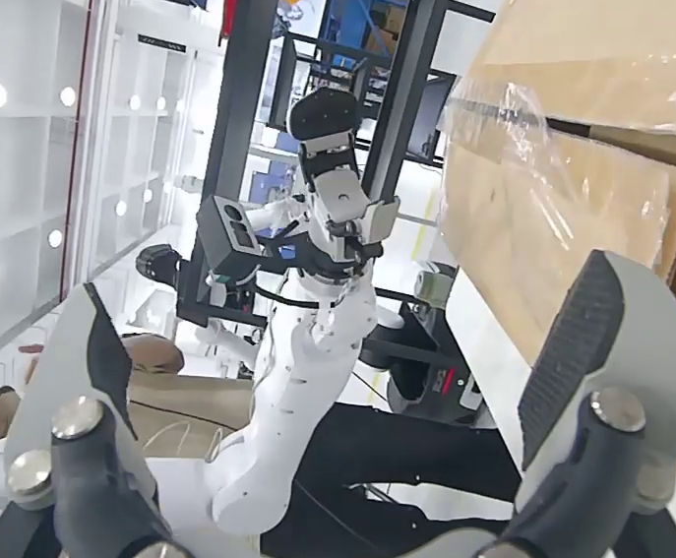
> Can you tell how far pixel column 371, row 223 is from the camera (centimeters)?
It's 37.6 cm away.
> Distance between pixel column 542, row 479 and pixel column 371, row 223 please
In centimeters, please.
Close to 30.8 cm.
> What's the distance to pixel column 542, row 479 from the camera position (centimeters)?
Roughly 7.6 cm.
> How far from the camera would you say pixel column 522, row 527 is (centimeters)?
Pixel column 522, row 527 sits about 6.6 cm away.
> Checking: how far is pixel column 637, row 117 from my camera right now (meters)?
It's roughly 0.164 m from the lens.
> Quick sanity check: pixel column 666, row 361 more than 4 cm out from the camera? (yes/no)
yes
